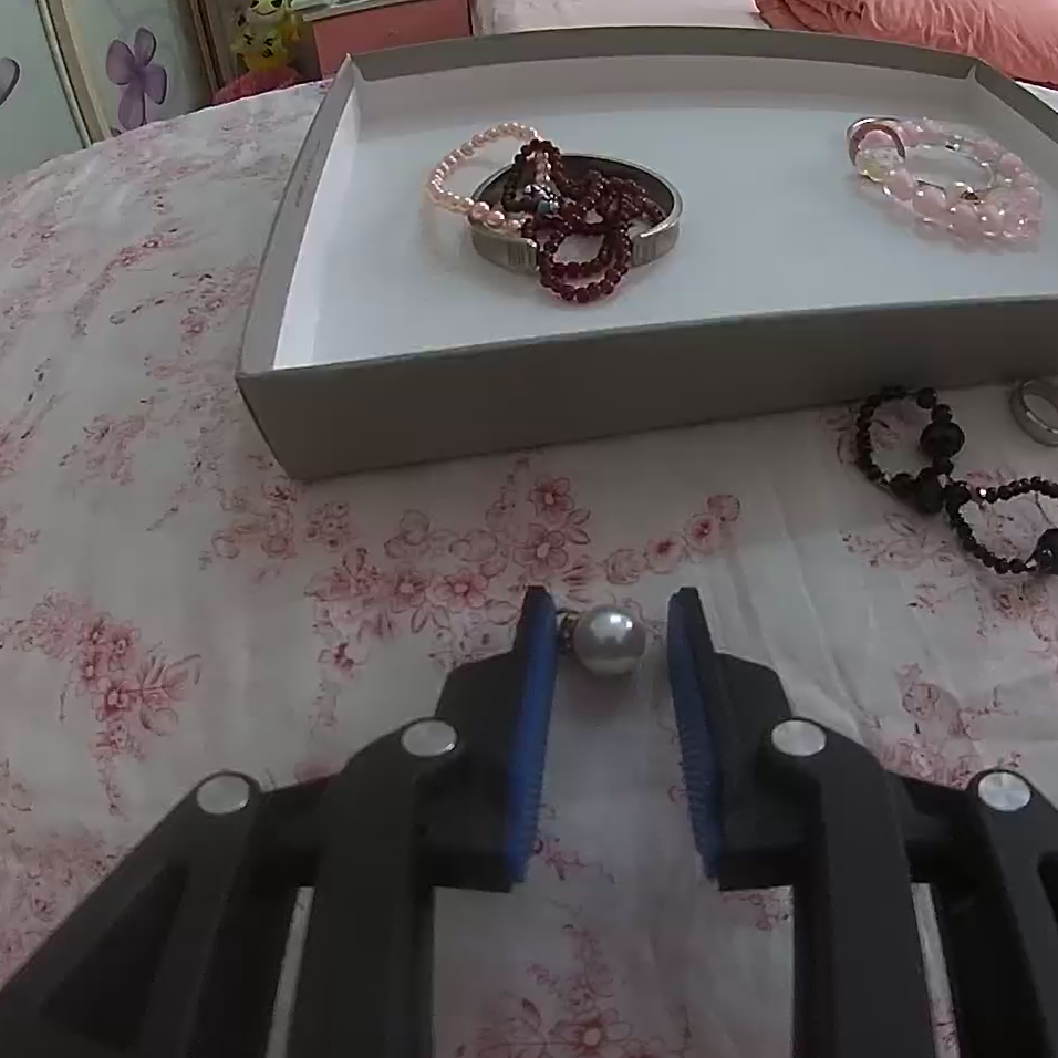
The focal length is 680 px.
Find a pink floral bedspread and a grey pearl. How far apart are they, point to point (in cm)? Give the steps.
Pink floral bedspread: pixel (33, 585), depth ≈ 12.3 cm
Grey pearl: pixel (604, 635), depth ≈ 11.8 cm
Offset in the image plane ≈ 14.5 cm
Depth offset = 12.3 - 11.8 = 0.5 cm
Distance = √(offset in the image plane² + depth offset²) = √(14.5² + 0.5²) = 14.5 cm
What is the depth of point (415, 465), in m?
0.150
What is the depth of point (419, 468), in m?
0.149
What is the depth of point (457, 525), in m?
0.141
